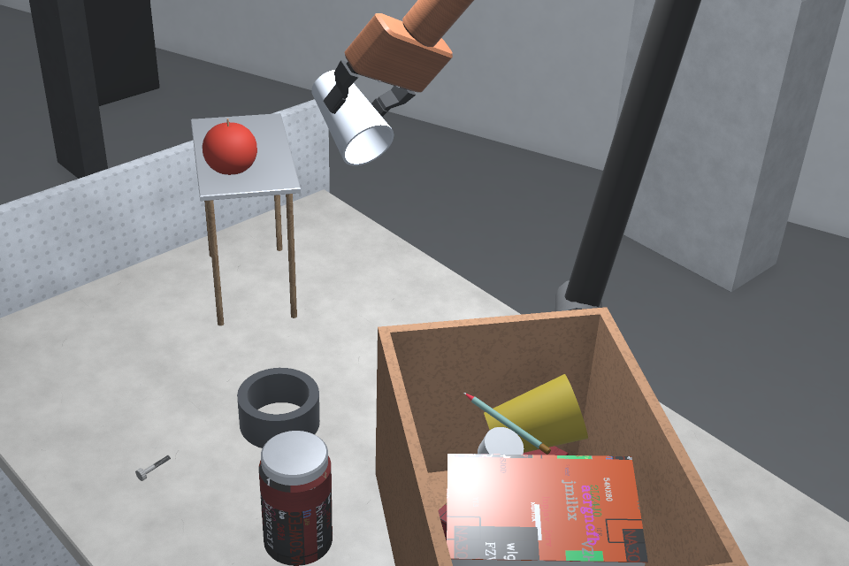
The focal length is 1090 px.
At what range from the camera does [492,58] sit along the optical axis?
3620 millimetres

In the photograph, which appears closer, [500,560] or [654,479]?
[500,560]

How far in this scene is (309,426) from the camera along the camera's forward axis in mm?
1337

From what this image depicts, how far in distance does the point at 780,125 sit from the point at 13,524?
6.747 feet

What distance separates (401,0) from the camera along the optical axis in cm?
367.6

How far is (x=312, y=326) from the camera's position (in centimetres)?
153.8

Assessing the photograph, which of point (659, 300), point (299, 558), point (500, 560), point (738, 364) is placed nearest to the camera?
point (500, 560)

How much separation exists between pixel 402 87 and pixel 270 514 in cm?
50.0

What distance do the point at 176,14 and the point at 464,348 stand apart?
3329 millimetres

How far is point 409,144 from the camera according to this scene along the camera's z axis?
3.730 meters

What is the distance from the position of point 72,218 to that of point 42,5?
1879mm

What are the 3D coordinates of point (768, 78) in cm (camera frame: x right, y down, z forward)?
(85.9, -51.1, 272.7)

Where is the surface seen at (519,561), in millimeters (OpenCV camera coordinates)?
(89, 259, 1018)

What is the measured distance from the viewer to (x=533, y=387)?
1.259 meters

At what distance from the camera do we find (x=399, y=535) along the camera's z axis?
1141 mm

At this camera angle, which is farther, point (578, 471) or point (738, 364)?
point (738, 364)

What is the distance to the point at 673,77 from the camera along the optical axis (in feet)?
3.919
